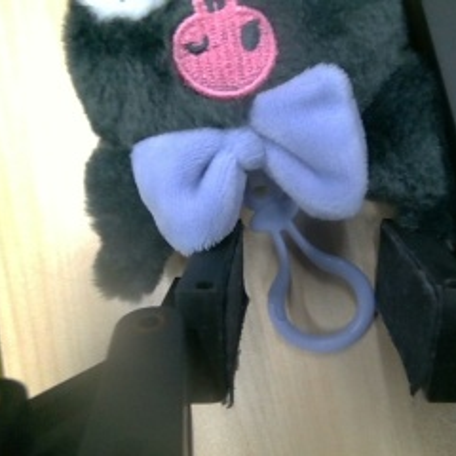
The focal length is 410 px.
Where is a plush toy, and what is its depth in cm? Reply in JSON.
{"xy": [253, 97], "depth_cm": 9.8}
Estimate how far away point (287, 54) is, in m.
0.094
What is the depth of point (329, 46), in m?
0.095
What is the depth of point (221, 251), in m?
0.088
